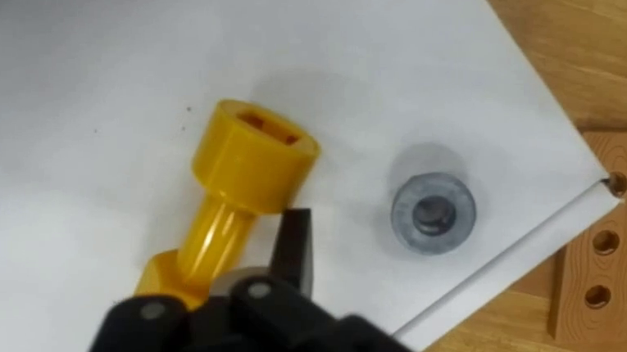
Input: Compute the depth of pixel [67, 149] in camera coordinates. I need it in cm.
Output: 17.6 cm
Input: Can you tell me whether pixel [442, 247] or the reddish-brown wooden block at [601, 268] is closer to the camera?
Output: pixel [442, 247]
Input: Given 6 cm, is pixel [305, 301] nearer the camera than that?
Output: no
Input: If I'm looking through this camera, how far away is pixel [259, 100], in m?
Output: 0.171 m
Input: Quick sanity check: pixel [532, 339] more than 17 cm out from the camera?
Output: yes
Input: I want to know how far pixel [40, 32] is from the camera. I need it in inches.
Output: 6.5 in
